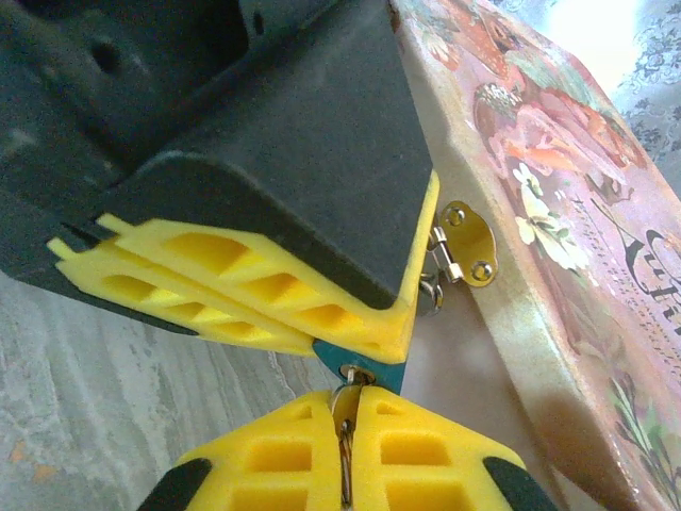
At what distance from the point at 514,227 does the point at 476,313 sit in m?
0.025

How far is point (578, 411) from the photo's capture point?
87 mm

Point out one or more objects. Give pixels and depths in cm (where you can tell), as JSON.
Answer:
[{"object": "box", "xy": [553, 192], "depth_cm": 13.3}, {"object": "padlock", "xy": [367, 368], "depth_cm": 8.9}, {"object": "brass hasp", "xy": [468, 243], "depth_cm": 11.1}, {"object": "key", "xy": [346, 448]}]

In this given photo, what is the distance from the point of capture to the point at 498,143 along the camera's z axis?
128 mm

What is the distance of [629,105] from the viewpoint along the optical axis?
445 mm

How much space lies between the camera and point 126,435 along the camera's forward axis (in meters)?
0.111

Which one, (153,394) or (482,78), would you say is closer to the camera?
(153,394)

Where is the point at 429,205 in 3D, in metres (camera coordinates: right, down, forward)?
(0.016, -0.009, 0.077)

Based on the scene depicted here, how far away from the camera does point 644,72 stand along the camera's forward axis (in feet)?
1.405

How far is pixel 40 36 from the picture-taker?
0.030 meters

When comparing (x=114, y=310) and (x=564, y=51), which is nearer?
(x=114, y=310)

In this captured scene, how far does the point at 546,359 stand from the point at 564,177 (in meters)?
0.080

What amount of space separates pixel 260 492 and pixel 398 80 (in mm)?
70

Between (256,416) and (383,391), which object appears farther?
(256,416)

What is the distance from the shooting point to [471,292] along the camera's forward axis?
10.9 cm

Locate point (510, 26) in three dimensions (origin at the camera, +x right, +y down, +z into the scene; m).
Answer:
(0.080, -0.109, 0.195)

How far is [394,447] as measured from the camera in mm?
72
